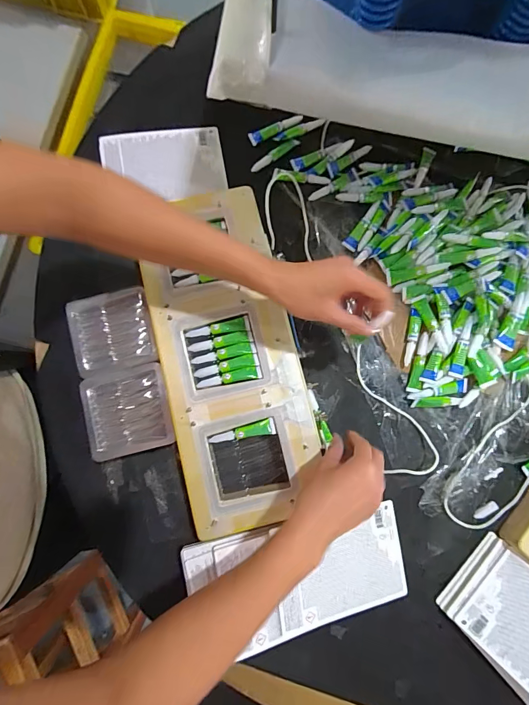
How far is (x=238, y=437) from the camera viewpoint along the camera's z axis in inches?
17.25

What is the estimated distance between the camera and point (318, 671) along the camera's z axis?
44.0 centimetres

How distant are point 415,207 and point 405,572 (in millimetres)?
483

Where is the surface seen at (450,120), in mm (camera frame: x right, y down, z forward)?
(196, -243, 374)

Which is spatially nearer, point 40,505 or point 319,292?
point 319,292

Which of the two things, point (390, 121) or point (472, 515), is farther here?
point (472, 515)

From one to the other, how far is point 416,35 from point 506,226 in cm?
25.8

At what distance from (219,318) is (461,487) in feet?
1.265

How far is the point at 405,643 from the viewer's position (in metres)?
0.443

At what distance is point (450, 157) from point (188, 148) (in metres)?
0.391

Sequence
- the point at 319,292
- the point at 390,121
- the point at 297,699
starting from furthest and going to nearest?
the point at 297,699 → the point at 390,121 → the point at 319,292

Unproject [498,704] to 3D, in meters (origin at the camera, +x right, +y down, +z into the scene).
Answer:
(0.282, 0.423, 0.429)

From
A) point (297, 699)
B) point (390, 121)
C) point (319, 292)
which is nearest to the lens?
point (319, 292)

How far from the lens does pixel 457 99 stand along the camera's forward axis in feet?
1.195

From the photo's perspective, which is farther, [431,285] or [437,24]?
[431,285]

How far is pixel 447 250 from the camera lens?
481 mm

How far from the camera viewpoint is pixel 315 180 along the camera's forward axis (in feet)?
1.686

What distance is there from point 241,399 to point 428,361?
0.831 ft

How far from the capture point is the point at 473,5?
1.092 feet

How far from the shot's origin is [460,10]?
13.37 inches

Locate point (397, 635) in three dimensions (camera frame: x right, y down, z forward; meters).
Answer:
(0.166, 0.355, 0.446)

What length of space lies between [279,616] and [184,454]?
0.692ft

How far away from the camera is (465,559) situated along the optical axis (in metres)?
0.456
